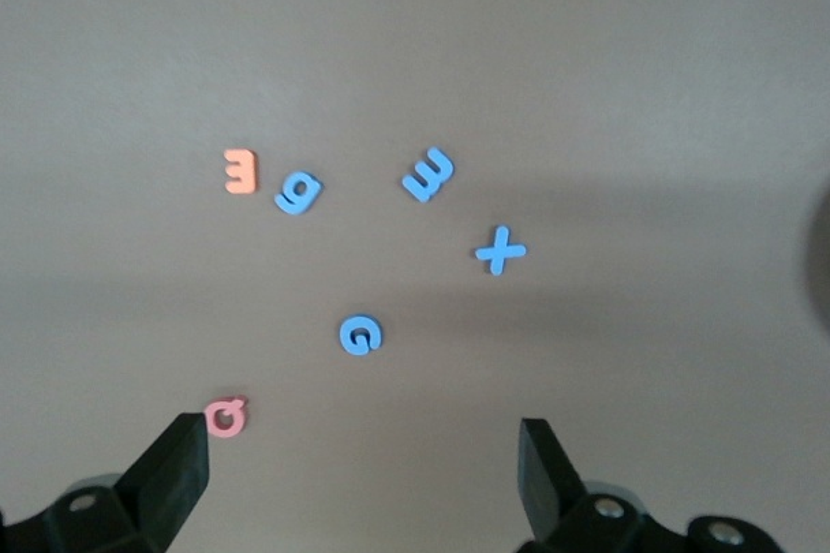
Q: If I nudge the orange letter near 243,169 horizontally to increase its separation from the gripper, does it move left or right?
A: Left.
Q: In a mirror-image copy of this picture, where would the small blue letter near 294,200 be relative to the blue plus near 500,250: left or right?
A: Right.
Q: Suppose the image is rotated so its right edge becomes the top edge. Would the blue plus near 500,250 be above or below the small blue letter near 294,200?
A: Above.
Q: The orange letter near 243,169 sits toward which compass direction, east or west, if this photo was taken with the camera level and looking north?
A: West.
